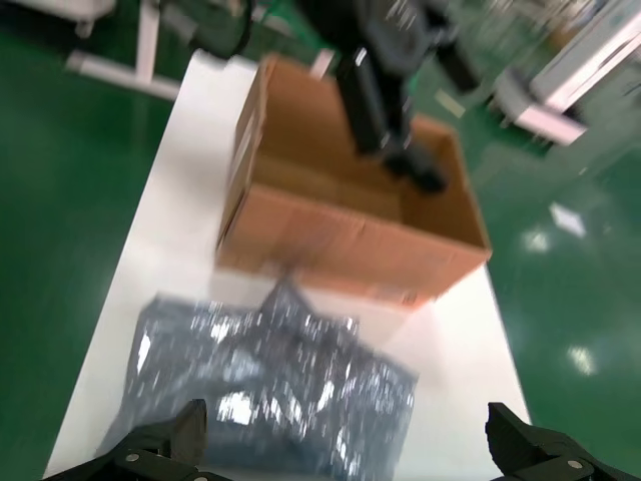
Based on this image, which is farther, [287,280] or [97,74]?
[97,74]

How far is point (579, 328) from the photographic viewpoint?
2.01m

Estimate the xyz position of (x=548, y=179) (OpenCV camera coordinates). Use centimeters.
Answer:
(162.8, -45.6, 280.9)

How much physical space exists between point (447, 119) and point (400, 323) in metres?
2.41

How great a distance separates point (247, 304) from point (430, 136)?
37.8cm

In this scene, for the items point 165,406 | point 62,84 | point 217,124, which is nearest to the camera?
point 165,406

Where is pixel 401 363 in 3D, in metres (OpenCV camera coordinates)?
(0.106, 0.163, 0.532)

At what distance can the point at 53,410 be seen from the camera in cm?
90.6

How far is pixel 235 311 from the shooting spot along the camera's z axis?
0.46 metres

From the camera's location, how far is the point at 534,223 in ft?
7.82

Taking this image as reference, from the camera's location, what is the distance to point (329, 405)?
0.44 meters

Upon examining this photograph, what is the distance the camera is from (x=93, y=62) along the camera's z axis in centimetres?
155.7

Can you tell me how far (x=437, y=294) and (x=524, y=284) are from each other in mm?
1714

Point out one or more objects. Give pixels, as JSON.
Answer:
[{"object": "box", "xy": [341, 210]}]

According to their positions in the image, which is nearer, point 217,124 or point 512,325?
point 217,124

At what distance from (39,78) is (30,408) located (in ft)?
3.80

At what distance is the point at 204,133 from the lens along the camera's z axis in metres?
0.62

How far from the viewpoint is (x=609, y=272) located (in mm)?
2448
